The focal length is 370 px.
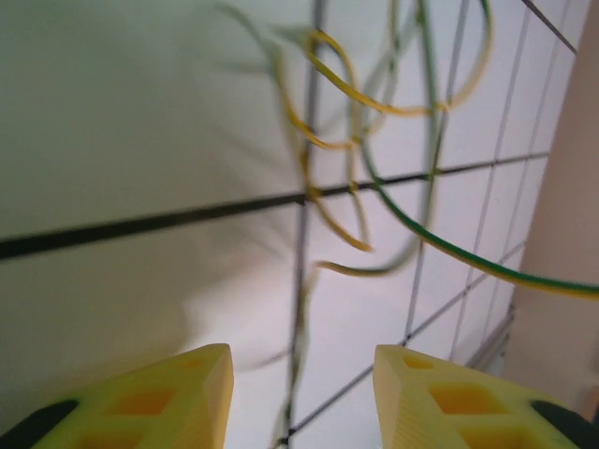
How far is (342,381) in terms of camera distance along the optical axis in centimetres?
17.4

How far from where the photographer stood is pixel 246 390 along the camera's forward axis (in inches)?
4.89

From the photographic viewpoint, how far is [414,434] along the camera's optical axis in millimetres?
64

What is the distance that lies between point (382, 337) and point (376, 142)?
4.16 inches

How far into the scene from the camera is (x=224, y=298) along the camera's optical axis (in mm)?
107

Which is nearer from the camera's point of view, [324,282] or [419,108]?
[324,282]

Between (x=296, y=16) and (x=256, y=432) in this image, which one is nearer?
(x=296, y=16)

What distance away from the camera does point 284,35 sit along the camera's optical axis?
0.098 metres

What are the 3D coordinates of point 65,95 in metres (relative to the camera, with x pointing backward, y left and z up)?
(-0.066, 0.042, 0.024)

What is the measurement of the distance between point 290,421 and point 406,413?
9.6 centimetres

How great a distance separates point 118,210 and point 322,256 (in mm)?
76

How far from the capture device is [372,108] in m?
0.136

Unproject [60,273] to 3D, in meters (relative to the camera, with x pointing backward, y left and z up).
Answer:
(-0.073, 0.047, -0.009)

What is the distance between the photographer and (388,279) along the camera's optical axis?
0.182 meters

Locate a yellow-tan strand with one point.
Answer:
(309, 195)

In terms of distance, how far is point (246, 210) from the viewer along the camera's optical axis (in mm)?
104

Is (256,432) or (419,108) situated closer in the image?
(256,432)

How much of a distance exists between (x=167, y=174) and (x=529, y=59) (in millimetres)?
284

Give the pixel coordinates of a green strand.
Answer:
[468, 259]
